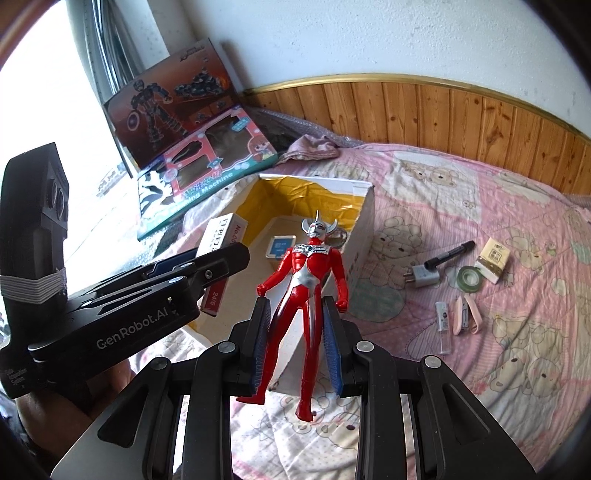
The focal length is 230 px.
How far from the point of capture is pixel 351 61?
45.3 cm

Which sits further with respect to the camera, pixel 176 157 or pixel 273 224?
pixel 176 157

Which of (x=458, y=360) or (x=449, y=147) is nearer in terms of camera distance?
(x=458, y=360)

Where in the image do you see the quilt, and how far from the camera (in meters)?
(480, 184), 0.412 meters

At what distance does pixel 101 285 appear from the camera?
4.44 inches

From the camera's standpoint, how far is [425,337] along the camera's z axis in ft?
0.86

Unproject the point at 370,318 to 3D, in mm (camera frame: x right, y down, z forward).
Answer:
(115, 108, 310)

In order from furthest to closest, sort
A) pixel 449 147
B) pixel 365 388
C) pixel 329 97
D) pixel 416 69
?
pixel 329 97 → pixel 449 147 → pixel 416 69 → pixel 365 388

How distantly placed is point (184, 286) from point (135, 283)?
0.08 metres

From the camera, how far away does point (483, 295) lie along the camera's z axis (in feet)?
0.86

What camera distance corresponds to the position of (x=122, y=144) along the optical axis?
585 millimetres

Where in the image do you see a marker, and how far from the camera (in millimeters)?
(448, 255), 306 millimeters

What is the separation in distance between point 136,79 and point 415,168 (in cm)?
93.1

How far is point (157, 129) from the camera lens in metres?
0.62

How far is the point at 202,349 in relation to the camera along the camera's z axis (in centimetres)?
33.9

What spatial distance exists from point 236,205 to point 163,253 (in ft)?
0.85

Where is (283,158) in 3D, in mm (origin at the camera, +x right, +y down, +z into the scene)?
(-25, -241, 608)

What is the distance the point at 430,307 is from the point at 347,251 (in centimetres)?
17.1

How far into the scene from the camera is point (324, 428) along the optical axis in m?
0.22
